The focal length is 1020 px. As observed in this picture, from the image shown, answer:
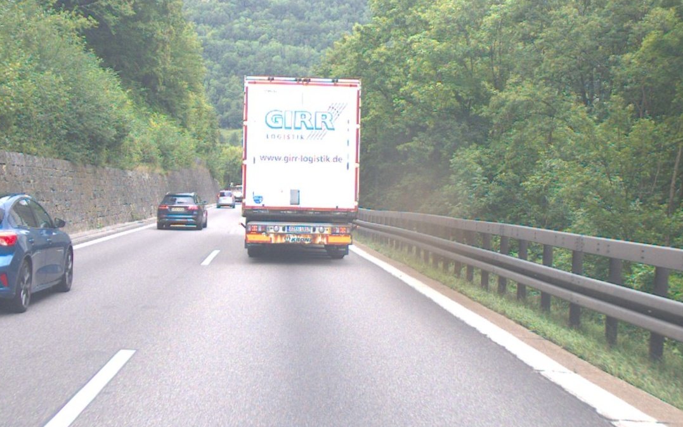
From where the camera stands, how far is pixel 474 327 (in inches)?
489

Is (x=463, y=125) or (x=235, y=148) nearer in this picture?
(x=235, y=148)

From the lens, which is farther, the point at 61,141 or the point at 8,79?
the point at 61,141

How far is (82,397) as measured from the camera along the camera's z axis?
25.0 feet

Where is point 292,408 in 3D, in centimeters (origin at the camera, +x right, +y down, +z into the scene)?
(-36, 135, 748)

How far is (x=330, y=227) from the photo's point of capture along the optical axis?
72.2 feet

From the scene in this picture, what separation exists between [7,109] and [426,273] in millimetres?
12712

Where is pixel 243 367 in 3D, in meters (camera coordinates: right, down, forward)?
(-0.89, 1.32, 9.26)

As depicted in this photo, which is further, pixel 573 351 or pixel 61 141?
pixel 61 141

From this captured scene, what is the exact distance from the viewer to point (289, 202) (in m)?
21.7

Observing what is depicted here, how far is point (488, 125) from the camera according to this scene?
5282 centimetres

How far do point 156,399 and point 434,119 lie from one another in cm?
5187

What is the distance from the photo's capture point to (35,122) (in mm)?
29775

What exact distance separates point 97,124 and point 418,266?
17873mm

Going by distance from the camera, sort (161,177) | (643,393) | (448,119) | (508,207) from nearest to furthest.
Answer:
1. (643,393)
2. (508,207)
3. (448,119)
4. (161,177)

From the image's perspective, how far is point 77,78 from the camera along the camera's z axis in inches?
1407

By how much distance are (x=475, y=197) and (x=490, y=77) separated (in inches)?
302

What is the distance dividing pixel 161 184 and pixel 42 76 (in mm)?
31831

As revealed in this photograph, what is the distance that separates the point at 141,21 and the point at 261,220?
55153mm

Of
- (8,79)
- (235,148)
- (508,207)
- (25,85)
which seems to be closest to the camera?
(235,148)

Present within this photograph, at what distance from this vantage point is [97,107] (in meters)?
36.2

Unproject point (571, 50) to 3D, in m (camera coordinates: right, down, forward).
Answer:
(8.97, -6.09, 40.27)

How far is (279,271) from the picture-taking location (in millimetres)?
21305
